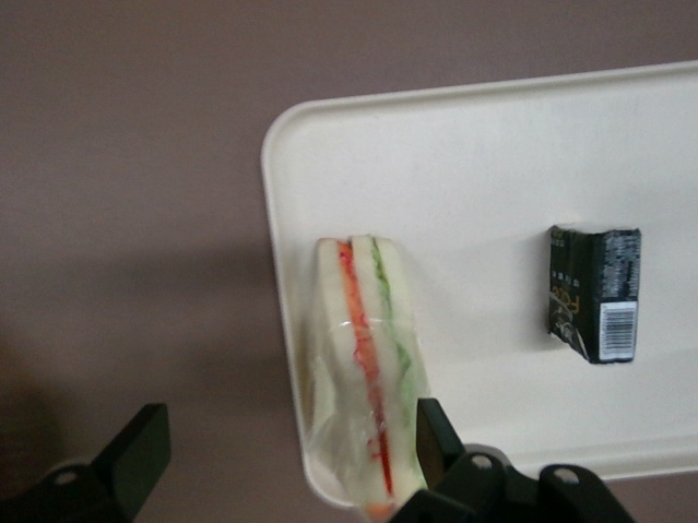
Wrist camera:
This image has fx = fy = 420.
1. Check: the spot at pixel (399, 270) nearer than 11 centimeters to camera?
no
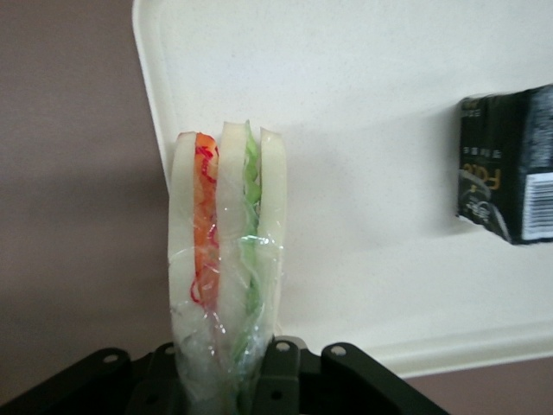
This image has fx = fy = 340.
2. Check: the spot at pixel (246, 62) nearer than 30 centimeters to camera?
yes
